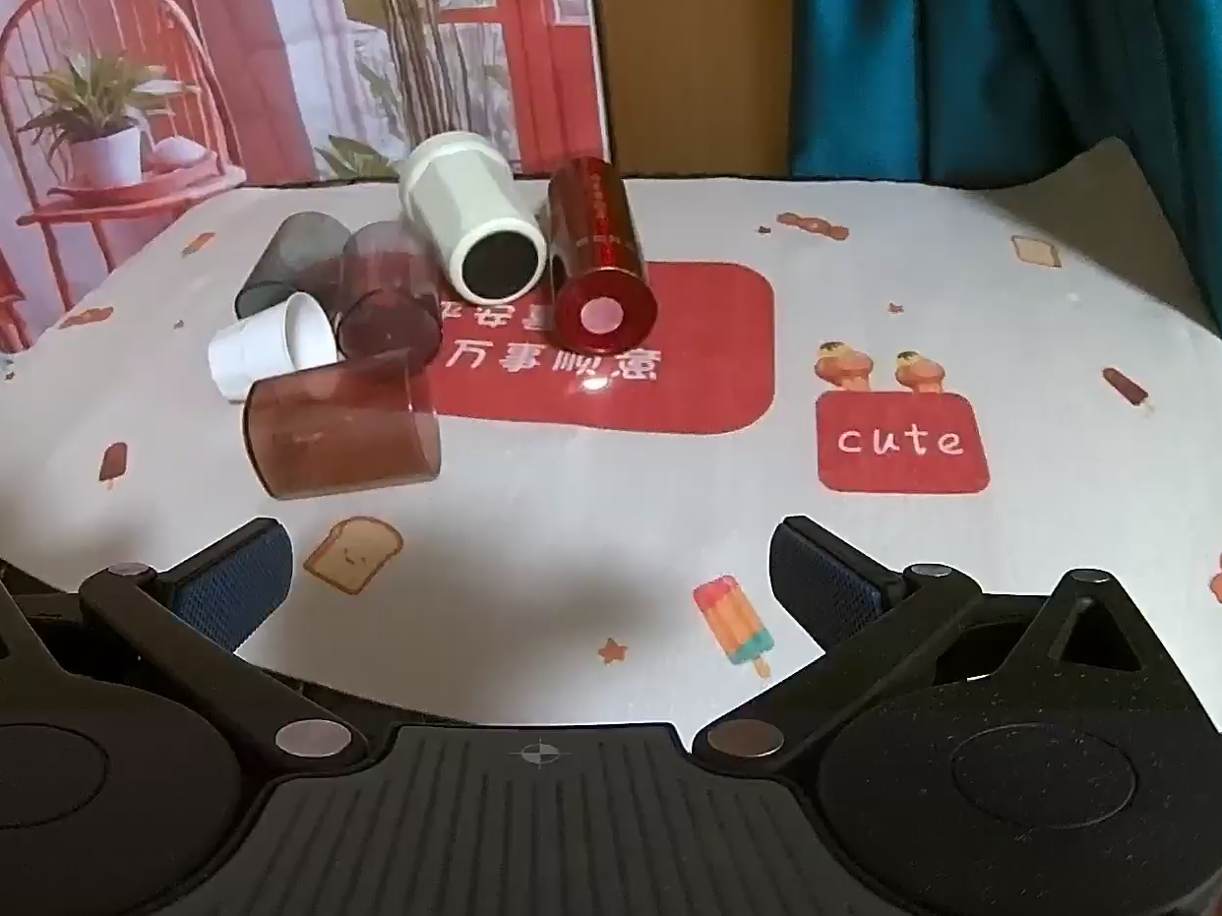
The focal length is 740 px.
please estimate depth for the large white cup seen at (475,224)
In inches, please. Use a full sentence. The depth of the large white cup seen at (475,224) is 18.1 in.
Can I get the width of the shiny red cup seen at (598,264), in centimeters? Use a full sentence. The true width of the shiny red cup seen at (598,264) is 5.1 cm.
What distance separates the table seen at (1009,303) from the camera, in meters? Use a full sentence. Looking through the camera, the table seen at (1009,303) is about 0.421 m away.
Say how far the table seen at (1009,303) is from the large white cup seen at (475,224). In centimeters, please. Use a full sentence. The Euclidean distance from the table seen at (1009,303) to the large white cup seen at (475,224) measures 36.2 cm.
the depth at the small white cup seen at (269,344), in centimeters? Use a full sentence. The camera is separated from the small white cup seen at (269,344) by 40.5 cm.
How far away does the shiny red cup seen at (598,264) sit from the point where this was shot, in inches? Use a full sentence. From where the picture was taken, the shiny red cup seen at (598,264) is about 16.4 in away.
